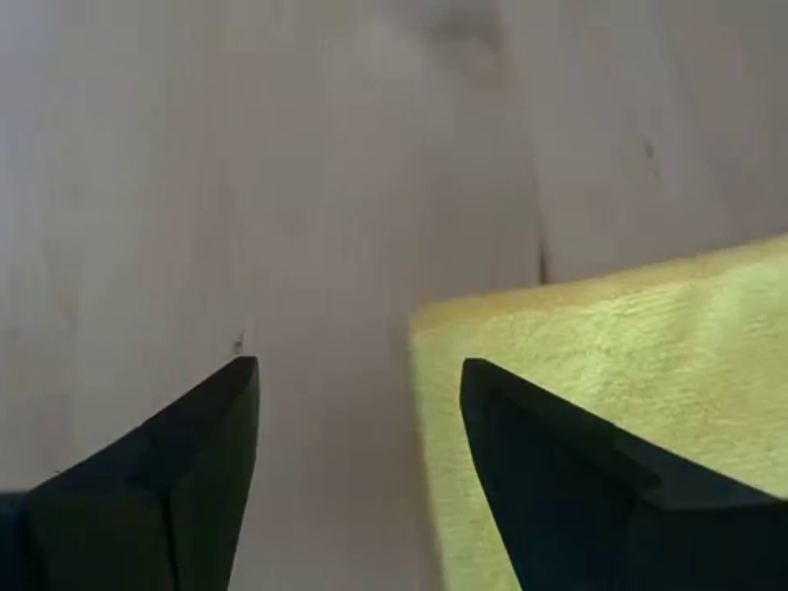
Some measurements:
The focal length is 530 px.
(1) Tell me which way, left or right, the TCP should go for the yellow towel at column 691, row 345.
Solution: right
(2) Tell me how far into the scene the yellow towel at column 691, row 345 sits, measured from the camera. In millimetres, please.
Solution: 140 millimetres
